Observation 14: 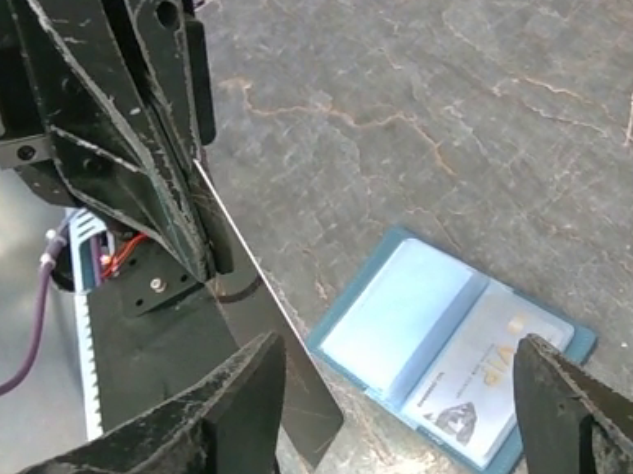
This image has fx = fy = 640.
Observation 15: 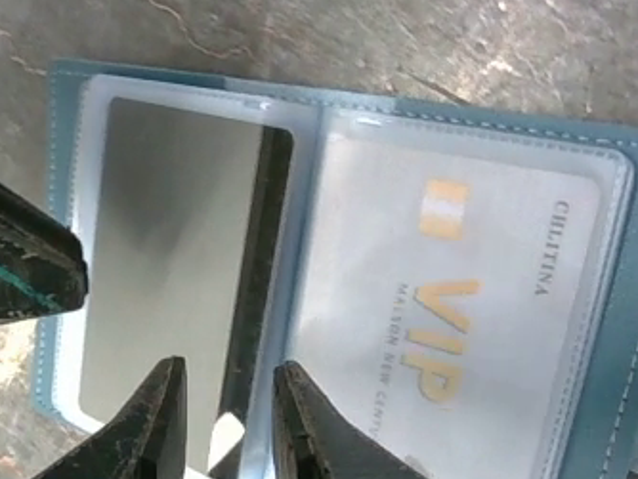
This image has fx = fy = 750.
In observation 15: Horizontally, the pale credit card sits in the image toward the right.
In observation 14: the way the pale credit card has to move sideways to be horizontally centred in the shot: left.
